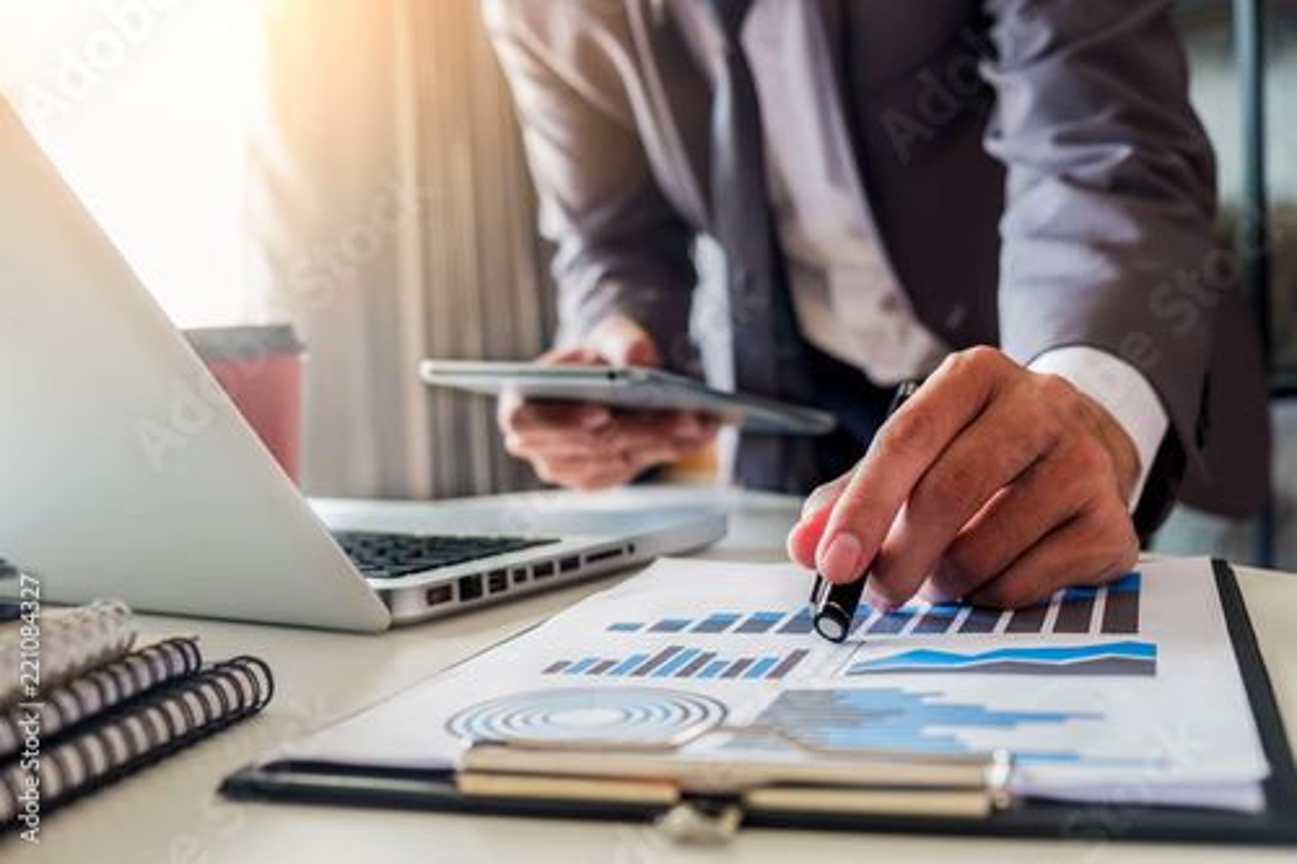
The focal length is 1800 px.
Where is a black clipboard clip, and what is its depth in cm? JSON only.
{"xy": [732, 777], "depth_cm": 42.0}
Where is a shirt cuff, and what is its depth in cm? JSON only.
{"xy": [1114, 398], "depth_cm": 68.5}
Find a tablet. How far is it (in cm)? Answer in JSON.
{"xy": [629, 393], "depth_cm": 79.0}
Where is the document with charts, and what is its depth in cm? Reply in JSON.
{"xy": [862, 691], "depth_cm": 47.2}
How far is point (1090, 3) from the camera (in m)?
0.811
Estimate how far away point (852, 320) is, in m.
1.087
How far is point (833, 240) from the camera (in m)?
1.071
